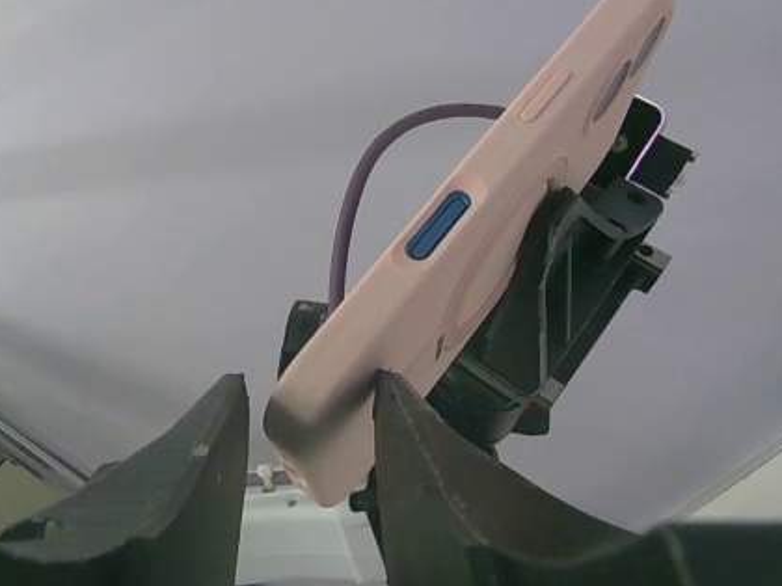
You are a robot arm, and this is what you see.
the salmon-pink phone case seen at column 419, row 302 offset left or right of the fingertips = Right 1 in.
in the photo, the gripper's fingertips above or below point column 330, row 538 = Above.
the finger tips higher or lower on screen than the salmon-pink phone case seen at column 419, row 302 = Lower.
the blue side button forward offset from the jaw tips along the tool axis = 1 in.
